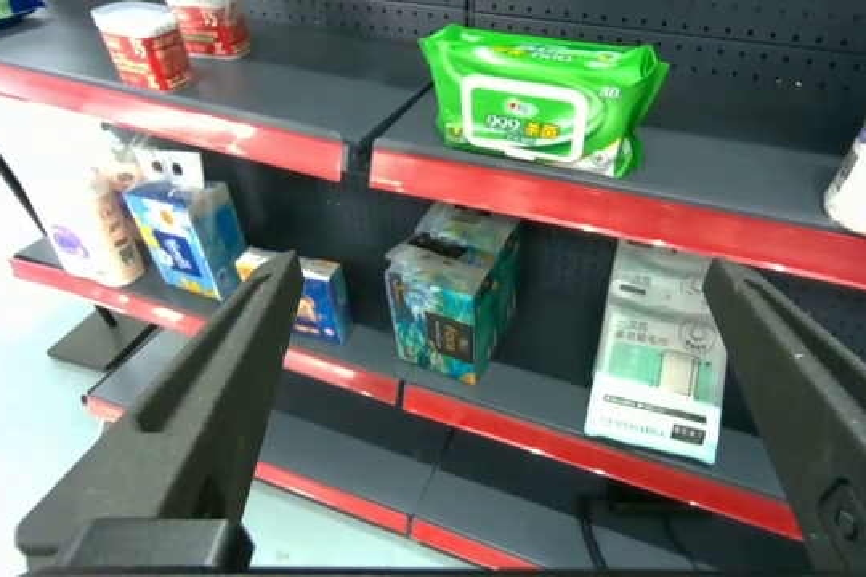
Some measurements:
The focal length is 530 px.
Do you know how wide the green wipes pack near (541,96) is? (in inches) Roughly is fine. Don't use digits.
Four inches
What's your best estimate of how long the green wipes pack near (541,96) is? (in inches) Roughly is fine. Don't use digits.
Seven inches
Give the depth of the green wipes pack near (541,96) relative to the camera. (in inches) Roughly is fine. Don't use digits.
Eighteen inches
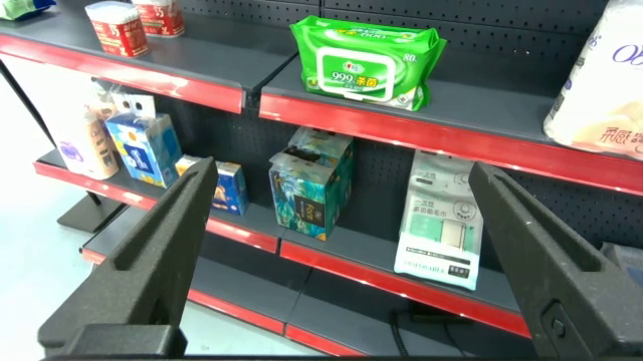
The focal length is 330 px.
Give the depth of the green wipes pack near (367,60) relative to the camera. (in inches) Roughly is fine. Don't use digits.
Eighteen inches
